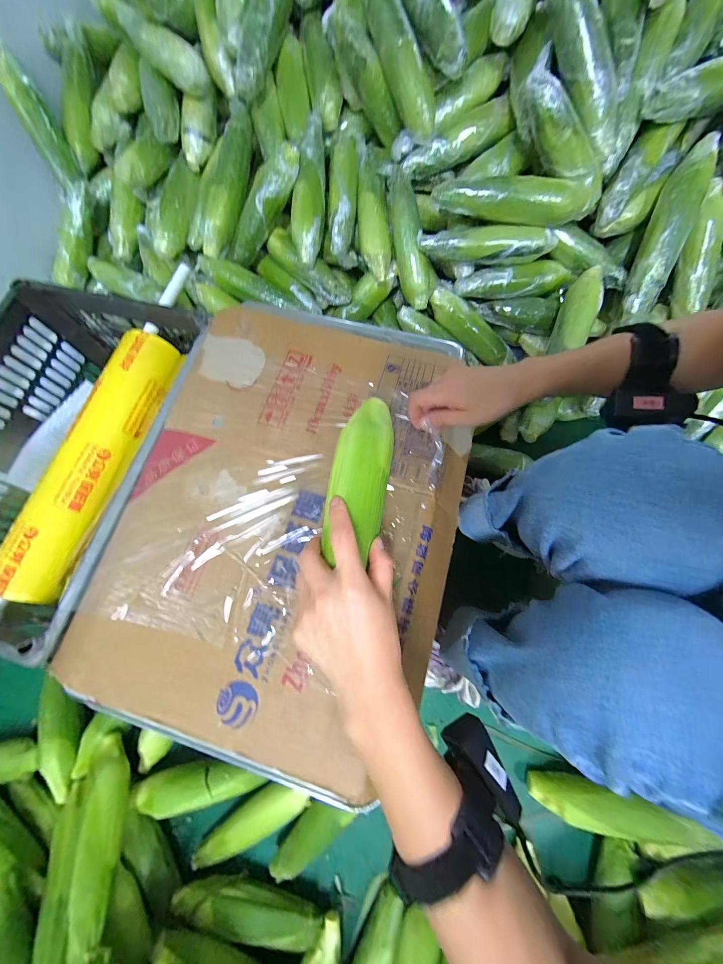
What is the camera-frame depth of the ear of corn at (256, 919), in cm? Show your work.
Edge pixels: (177, 892), (319, 932)
True size across the view ≈ 20.7 cm
Size in pixels = √((319 - 177)² + (932 - 892)²) = 148 px
Focal length ≈ 330 px
Depth = focal length · true size / size in pixels = 330 · 20.7 / 148 = 46.2 cm
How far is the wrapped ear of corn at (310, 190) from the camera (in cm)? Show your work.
Edge pixels: (310, 113), (309, 269)
True size across the view ≈ 25.9 cm
Size in pixels = √((310 - 309)² + (269 - 113)²) = 156 px
Depth = focal length · true size / size in pixels = 330 · 25.9 / 156 = 54.8 cm
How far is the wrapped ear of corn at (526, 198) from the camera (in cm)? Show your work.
Edge pixels: (431, 194), (596, 201)
True size across the view ≈ 25.8 cm
Size in pixels = √((596 - 431)² + (201 - 194)²) = 165 px
Depth = focal length · true size / size in pixels = 330 · 25.8 / 165 = 51.6 cm
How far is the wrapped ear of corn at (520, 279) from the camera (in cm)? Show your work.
Edge pixels: (454, 291), (571, 273)
True size across the view ≈ 20.8 cm
Size in pixels = √((571 - 454)² + (291 - 273)²) = 118 px
Depth = focal length · true size / size in pixels = 330 · 20.8 / 118 = 58.2 cm
